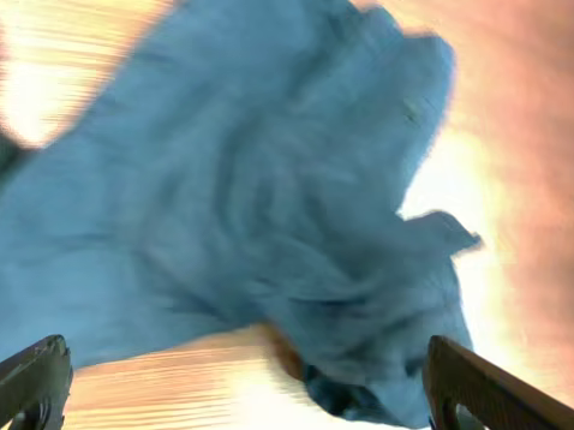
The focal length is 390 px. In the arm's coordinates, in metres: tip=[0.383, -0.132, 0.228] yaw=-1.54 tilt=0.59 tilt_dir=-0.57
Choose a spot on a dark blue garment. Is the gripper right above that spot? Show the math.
Dark blue garment: at (197, 221)
Going straight down, the gripper lands at: (147, 265)
Error right in the picture ≈ 0.039 m
Error up in the picture ≈ 0.035 m
Picture right, in the arm's axes = (cos(yaw), sin(yaw)) = (cos(-1.54), sin(-1.54)) = (0.031, -1.000)
Picture up, in the arm's axes = (-sin(yaw), cos(yaw)) = (1.000, 0.031)
Move = error right × picture right + error up × picture up = 0.039 × (0.031, -1.000) + 0.035 × (1.000, 0.031) = (0.036, -0.038) m
Target = tip + move = (0.383, -0.132) + (0.036, -0.038) = (0.419, -0.170) m
Length of the move = √(0.036² + (-0.038)²) = 0.052 m
Lined up (within 0.02 m)? 0.052 ≥ 0.02, so no
